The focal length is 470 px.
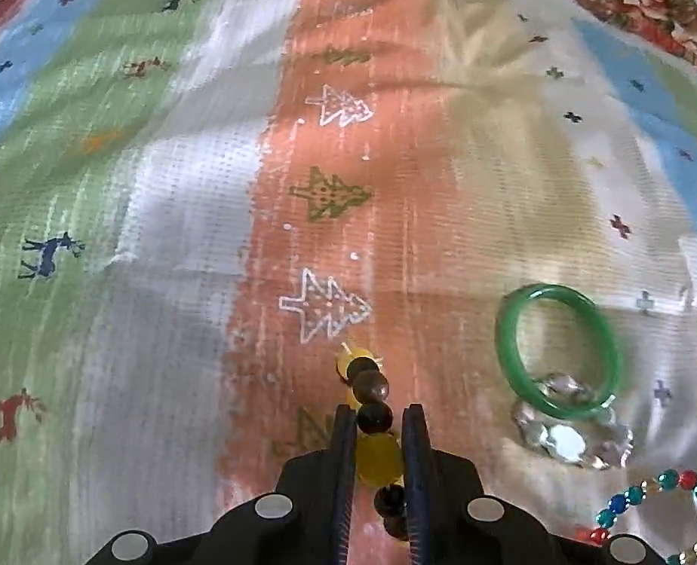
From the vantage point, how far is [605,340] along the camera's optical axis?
8.82 inches

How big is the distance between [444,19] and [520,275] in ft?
0.896

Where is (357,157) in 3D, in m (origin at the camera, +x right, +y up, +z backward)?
(0.005, 0.073, -0.264)

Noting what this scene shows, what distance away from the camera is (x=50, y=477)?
0.491ft

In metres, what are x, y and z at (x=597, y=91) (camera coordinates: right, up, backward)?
(0.227, 0.182, -0.361)

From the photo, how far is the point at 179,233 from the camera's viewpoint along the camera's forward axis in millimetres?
218

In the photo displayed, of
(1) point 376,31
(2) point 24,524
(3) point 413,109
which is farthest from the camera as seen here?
(1) point 376,31

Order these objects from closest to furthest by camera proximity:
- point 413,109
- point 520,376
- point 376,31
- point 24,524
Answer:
1. point 24,524
2. point 520,376
3. point 413,109
4. point 376,31

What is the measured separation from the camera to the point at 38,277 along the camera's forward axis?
192 mm

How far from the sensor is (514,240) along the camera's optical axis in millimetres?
250

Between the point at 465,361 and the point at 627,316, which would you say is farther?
the point at 627,316

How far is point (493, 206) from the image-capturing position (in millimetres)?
262

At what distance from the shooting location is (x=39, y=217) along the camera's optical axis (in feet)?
0.677

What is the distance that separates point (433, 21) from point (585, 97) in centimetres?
15.1

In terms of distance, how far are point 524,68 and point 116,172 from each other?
332mm

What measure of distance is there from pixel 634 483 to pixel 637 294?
11.5 centimetres

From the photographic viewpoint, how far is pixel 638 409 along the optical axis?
209 millimetres

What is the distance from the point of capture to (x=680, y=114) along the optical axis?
1.321 feet

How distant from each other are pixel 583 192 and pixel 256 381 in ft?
0.791

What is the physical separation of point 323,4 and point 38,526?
0.405 m

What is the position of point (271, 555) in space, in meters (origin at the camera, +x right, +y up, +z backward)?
(-0.013, -0.044, -0.065)

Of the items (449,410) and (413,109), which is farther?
(413,109)

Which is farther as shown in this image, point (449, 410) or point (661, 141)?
point (661, 141)
